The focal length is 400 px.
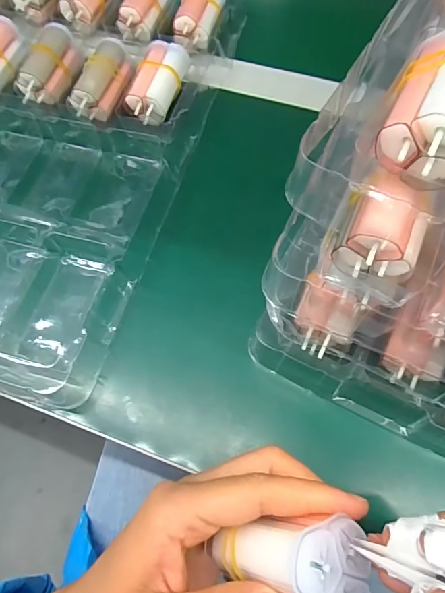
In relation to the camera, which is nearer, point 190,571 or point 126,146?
point 190,571

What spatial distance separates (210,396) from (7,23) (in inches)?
14.15

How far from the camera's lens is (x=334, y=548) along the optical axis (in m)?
0.145

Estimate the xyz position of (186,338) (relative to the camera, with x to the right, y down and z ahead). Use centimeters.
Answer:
(-2.3, 2.7, 25.8)

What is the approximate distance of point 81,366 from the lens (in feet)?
0.826

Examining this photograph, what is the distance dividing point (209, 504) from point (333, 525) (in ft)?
0.160

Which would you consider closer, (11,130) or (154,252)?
(154,252)

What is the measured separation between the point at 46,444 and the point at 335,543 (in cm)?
134.7

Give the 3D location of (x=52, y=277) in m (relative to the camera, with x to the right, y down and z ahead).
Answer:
(-0.117, -0.013, 0.277)

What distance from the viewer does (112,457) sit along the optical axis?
393 millimetres

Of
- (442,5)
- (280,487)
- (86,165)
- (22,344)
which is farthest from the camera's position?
(86,165)

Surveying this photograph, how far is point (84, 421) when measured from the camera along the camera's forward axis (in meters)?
0.238

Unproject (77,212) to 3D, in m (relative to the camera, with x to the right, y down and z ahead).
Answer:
(-0.107, -0.062, 0.299)

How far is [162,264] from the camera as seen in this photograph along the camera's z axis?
0.282 m

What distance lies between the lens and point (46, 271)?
277 mm

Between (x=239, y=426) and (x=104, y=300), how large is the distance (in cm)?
12.0

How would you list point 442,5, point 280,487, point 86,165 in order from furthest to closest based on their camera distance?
point 86,165
point 442,5
point 280,487

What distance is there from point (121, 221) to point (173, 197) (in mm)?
43

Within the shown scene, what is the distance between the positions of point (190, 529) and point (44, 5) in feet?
1.475

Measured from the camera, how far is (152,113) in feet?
1.049

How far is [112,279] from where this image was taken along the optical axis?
27.3 cm

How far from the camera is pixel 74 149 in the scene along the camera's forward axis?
0.329 meters
